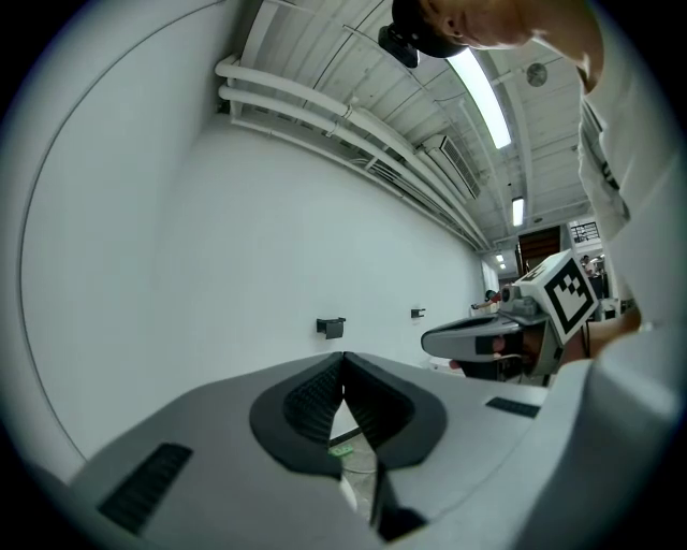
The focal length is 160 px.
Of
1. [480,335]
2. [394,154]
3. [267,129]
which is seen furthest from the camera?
[394,154]

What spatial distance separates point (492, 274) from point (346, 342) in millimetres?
6481

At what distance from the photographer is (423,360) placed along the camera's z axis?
1693 millimetres

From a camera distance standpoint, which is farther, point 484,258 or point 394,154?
point 484,258

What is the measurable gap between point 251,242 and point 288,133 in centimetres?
111.5

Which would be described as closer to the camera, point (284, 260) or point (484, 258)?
point (284, 260)

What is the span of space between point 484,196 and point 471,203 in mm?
278

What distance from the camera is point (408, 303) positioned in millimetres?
1651

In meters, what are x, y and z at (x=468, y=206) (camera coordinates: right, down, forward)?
(2.351, -1.236, 2.442)

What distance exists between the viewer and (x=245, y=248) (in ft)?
2.92

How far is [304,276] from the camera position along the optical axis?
42.21 inches

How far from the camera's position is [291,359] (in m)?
0.93

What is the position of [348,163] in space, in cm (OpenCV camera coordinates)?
(5.9, -104.1, 137.1)

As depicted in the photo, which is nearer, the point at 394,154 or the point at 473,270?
the point at 394,154

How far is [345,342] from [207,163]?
1.61m

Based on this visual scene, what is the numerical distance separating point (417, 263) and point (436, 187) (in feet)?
3.17

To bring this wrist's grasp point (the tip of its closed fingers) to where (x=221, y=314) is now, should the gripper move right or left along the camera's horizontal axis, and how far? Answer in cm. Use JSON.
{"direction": "left", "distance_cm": 67.4}

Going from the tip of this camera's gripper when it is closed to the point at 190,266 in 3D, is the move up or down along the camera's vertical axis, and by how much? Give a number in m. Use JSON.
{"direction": "up", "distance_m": 0.088}

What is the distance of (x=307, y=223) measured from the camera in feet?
3.76

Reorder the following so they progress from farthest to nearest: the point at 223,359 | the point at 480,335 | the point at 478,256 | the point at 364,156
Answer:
the point at 478,256, the point at 364,156, the point at 223,359, the point at 480,335

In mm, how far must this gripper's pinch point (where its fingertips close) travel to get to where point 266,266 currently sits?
964

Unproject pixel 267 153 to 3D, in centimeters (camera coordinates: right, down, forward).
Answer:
(-58.1, -94.2, 103.3)

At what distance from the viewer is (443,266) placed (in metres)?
2.31

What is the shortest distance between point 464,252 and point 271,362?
4.00 metres

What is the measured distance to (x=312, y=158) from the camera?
126.2 cm

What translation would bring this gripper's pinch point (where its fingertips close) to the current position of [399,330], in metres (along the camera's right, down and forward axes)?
(0.569, 0.519, 1.408)

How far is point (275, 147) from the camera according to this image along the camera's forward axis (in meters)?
1.07
